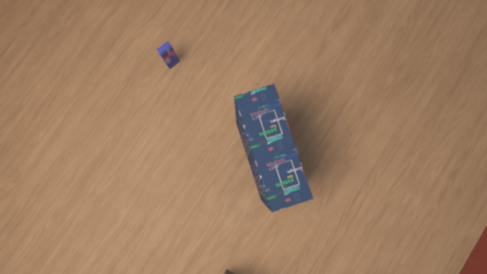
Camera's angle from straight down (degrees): 6
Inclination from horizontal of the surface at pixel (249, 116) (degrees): 0
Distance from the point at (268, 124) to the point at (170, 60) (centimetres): 29
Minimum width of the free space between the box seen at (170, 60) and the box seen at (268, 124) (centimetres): 16
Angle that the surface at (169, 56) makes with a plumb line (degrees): 0
